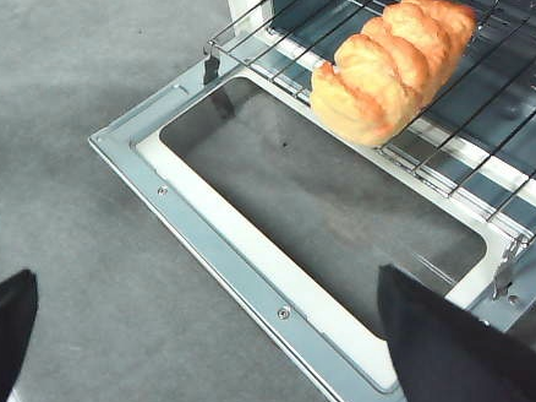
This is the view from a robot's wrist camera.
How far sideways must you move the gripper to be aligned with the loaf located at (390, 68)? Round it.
I'd say 10 cm to the right.
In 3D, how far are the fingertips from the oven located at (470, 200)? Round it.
About 27 cm.
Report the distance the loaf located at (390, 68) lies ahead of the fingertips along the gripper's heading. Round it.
Looks like 19 cm.
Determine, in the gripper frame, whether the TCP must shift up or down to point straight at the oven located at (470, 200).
Go down.
